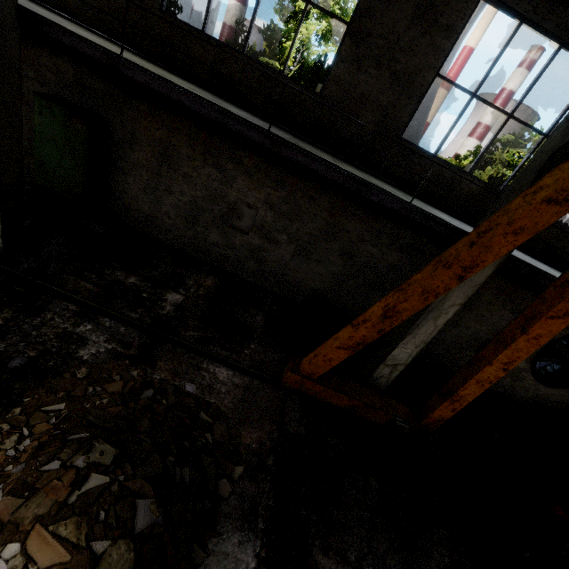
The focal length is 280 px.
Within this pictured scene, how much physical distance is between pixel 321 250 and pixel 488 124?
278 ft

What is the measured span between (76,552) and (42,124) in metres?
8.35

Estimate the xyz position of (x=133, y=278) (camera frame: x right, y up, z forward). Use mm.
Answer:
(-3453, 132, 6520)

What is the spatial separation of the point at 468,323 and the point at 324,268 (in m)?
4.59

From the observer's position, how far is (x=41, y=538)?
8.02 feet

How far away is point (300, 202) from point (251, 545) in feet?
21.7

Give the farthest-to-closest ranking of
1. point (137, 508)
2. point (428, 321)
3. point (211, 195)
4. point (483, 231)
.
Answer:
point (211, 195) → point (428, 321) → point (483, 231) → point (137, 508)

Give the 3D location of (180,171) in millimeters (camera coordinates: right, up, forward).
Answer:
(-2685, 2914, 7312)

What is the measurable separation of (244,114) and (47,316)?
4.94 m

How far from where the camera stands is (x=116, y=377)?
4.49 m

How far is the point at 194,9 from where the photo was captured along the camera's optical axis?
7738cm

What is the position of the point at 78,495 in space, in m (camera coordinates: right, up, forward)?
(-1.99, -2.04, 2.75)

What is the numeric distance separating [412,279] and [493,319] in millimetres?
6208

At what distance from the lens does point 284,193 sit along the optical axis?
23.9 ft

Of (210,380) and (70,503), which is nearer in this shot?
(70,503)

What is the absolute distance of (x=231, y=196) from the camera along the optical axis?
7.46 meters

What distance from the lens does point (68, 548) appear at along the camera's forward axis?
244 centimetres

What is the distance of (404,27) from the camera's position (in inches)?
218

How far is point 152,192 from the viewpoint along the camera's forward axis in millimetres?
7656

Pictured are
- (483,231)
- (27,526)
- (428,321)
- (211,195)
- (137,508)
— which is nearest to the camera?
(27,526)

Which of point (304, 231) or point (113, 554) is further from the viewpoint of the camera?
point (304, 231)

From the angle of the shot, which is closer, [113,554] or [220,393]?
[113,554]

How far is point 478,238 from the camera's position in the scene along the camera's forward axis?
3232 mm
